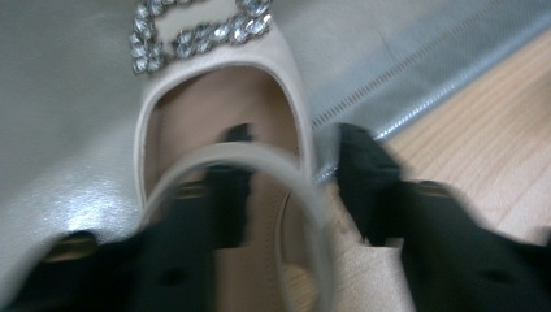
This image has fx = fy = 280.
Query: Does the spot at [303, 14] fall at a range of less than 7.8cm from the camera? Write 1 for yes and 0 for no.
Result: 0
Query: Is the matching shoe at [215, 98] farther from the camera than the spot at [24, 17], or is it the other way around? Reply in plain English.
Result: As for the matching shoe at [215, 98] and the spot at [24, 17], the farther away is the spot at [24, 17].
Query: Given the spot at [208, 117] and the spot at [205, 204], return the one farther from the camera. Reply in plain English.
Result: When the spot at [208, 117] and the spot at [205, 204] are compared by camera distance, the farther is the spot at [208, 117].
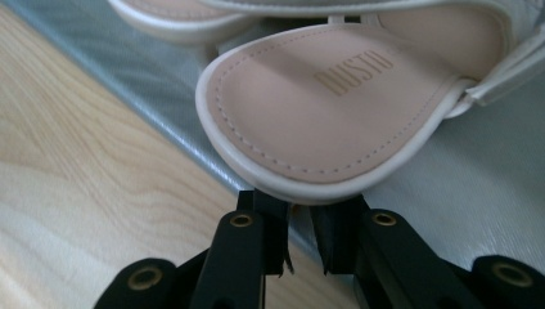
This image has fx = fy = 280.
Query: Does the spot at [17, 84] fall at a range of less than 7cm from the camera? Write 1 for yes and 0 for no.
Result: 0
Query: Is the spot at [93, 79] farther from the camera than the spot at [223, 197], or is it the other way around? Reply in plain English.
Result: As for the spot at [93, 79] and the spot at [223, 197], the farther away is the spot at [93, 79].
Query: Given the spot at [58, 227] and the spot at [102, 14], return the one farther from the camera. Reply in plain English.
Result: When the spot at [58, 227] and the spot at [102, 14] are compared by camera distance, the farther is the spot at [102, 14].
